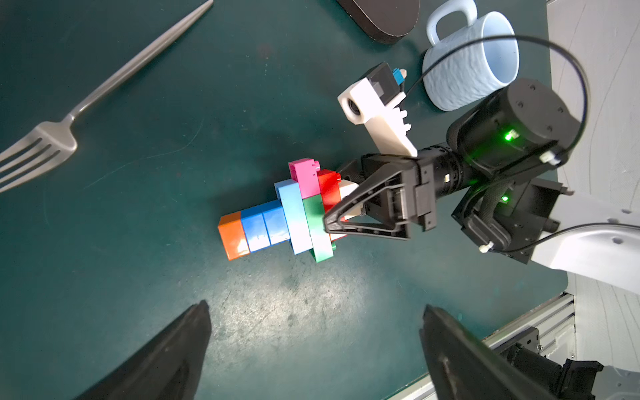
point (x=569, y=238) distance to camera (inches): 8.0
camera depth of point (x=108, y=26) (inches): 7.4
range point (x=171, y=113) to point (x=317, y=214) (inches): 6.3
point (x=143, y=150) distance to camera (inches): 7.7
point (x=317, y=214) distance from viewpoint (inches): 8.5
